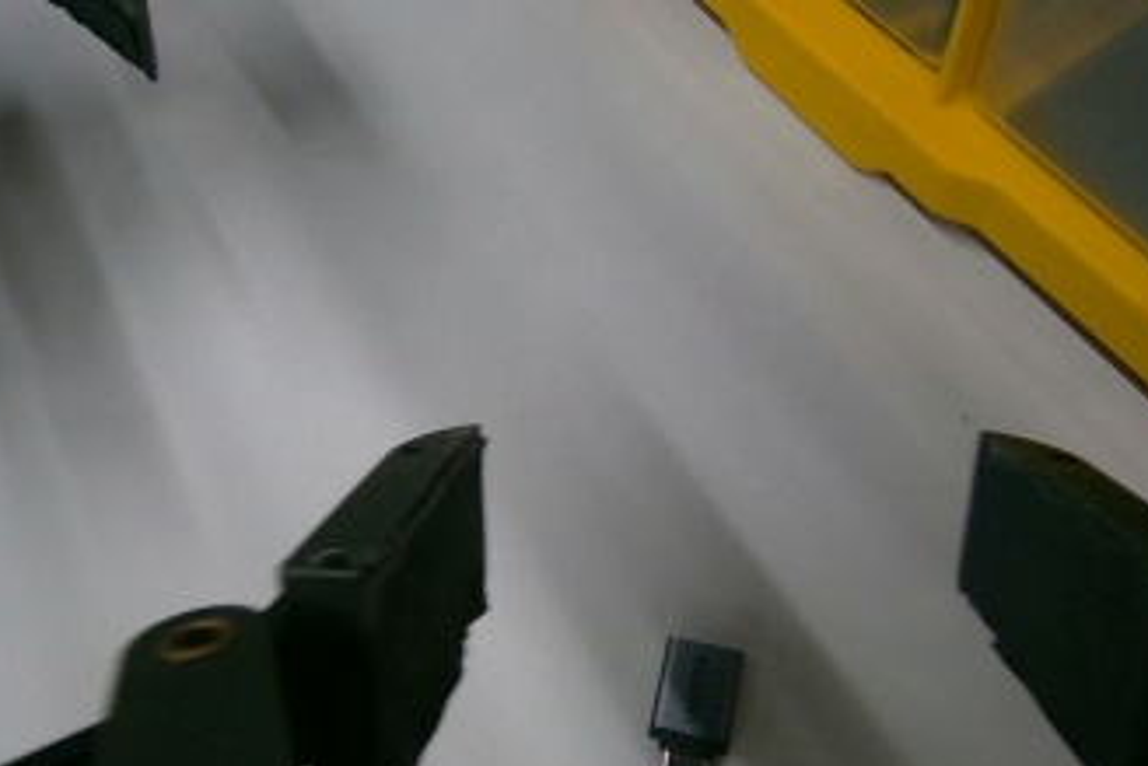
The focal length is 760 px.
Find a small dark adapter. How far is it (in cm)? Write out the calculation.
Pixel: (698, 666)
Endpoints: (652, 711), (728, 726)
Size in the image = √((728 − 652)² + (726 − 711)²) = 77 px
True size ≈ 1.4 cm
Depth = focal length × true size / size in the image = 760 × 1.4 / 77 = 13.8 cm
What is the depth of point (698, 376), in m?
0.17
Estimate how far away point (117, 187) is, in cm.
21.8
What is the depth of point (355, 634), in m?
0.07
